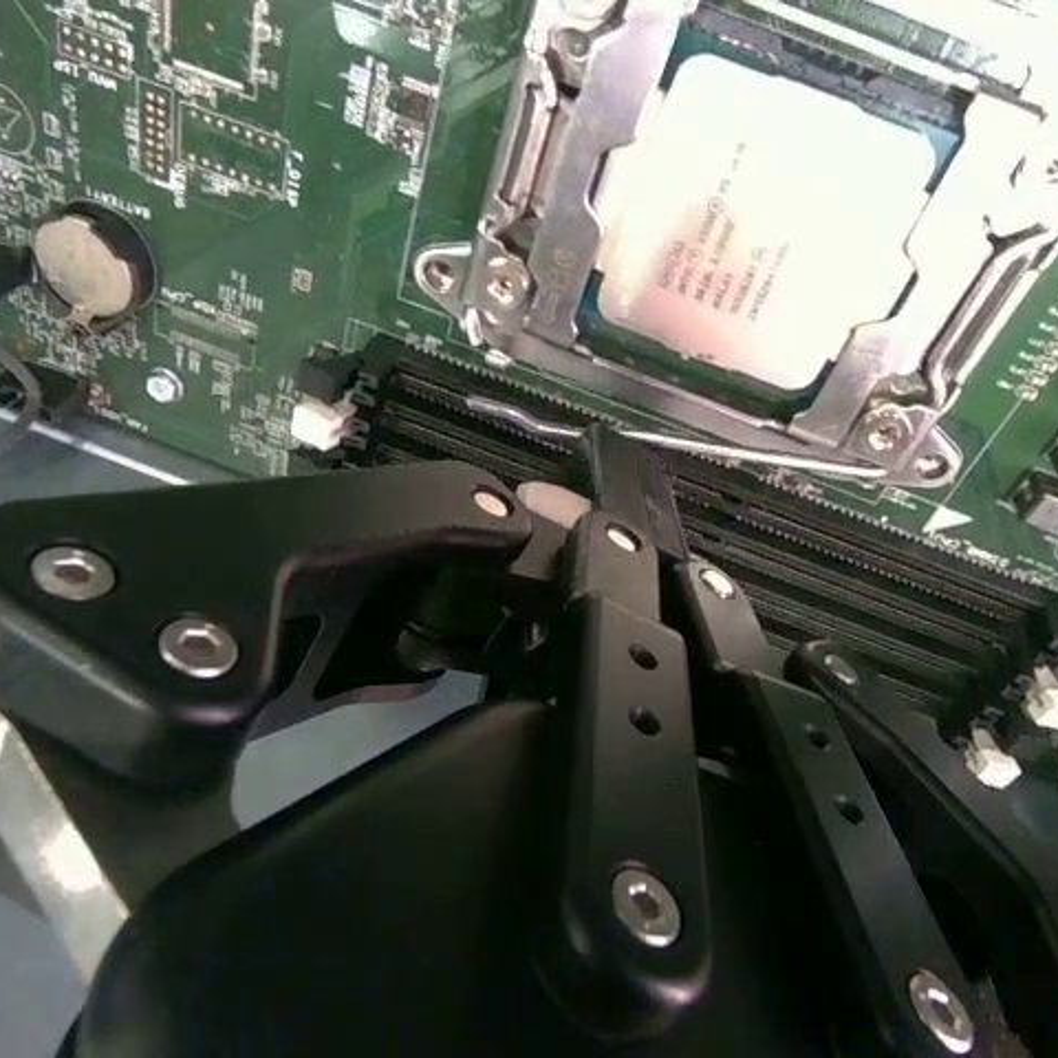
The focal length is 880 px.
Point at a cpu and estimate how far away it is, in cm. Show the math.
Location: (768, 210)
Edge pixels: (611, 173), (909, 277)
Span in the image = √((909 - 611)² + (277 - 173)²) = 316 px
True span ≈ 4.9 cm
Depth = focal length × true span / span in the image = 880 × 4.9 / 316 = 13.6 cm
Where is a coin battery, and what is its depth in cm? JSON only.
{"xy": [91, 261], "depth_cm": 16.4}
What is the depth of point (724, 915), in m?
0.076
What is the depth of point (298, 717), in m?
0.099
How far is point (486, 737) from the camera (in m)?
0.084
